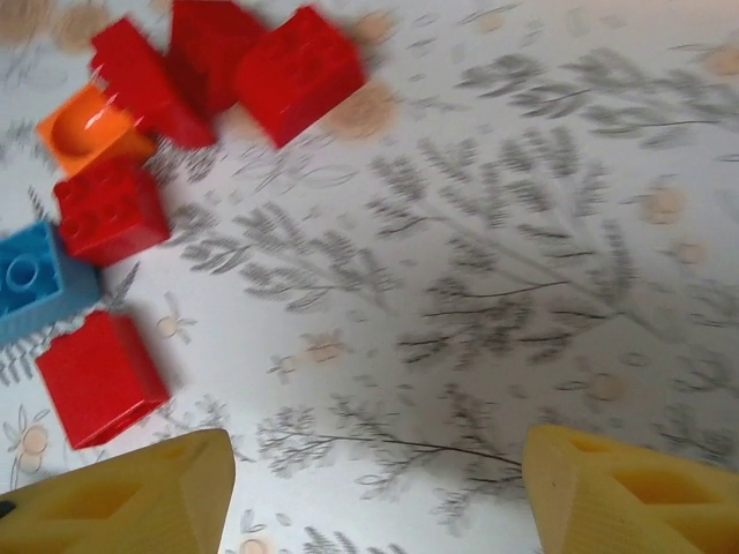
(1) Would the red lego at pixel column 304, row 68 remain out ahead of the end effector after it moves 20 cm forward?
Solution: no
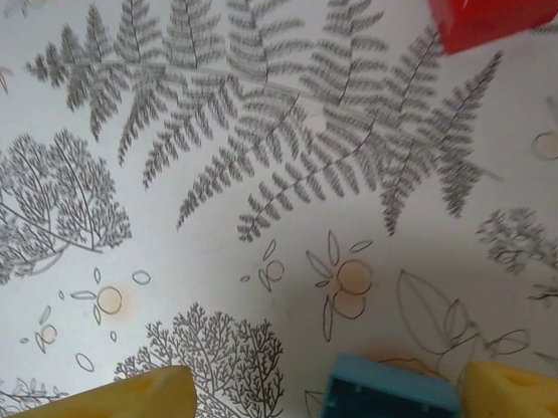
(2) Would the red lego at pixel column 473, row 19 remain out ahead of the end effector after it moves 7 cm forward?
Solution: no
